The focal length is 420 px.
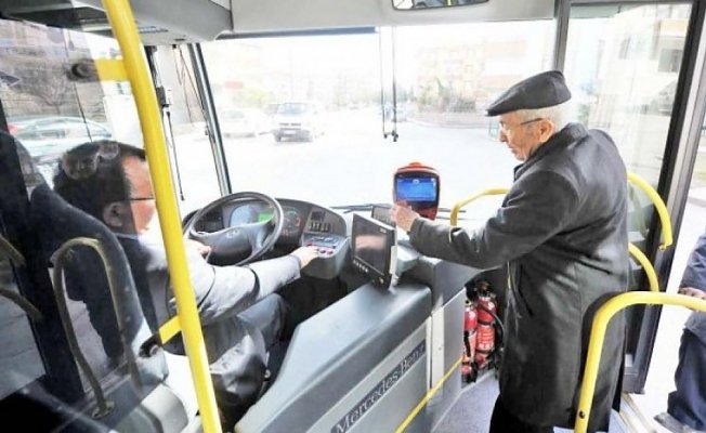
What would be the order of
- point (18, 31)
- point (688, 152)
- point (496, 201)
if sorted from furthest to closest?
point (496, 201), point (688, 152), point (18, 31)

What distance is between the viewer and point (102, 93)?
0.70 metres

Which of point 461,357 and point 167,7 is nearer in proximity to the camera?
point 167,7

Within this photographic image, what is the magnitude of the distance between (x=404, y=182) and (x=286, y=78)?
1.06 m

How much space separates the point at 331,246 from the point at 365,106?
2.88 ft

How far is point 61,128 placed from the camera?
0.70 m

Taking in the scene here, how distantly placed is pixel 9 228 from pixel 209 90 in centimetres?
215

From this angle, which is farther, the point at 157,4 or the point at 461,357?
the point at 461,357

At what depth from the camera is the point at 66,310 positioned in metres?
0.75

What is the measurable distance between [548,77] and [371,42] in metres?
1.15

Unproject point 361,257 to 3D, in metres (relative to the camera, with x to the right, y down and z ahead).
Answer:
(0.03, 0.17, 1.77)

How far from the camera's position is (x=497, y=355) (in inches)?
98.8

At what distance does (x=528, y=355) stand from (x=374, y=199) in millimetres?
1475

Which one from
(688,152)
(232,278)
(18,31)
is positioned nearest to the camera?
(18,31)

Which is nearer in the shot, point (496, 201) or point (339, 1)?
point (339, 1)

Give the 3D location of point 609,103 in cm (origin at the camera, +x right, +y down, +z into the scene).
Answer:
(135, -60, 219)

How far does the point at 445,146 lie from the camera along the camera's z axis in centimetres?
252

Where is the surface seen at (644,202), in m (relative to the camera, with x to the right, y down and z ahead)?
(1.59, -0.07, 2.26)

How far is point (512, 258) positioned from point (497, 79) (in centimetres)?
126

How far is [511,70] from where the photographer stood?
2.19m

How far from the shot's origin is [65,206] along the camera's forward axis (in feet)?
2.35

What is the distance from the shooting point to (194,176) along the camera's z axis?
109 inches

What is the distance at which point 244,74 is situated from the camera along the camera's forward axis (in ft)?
8.29
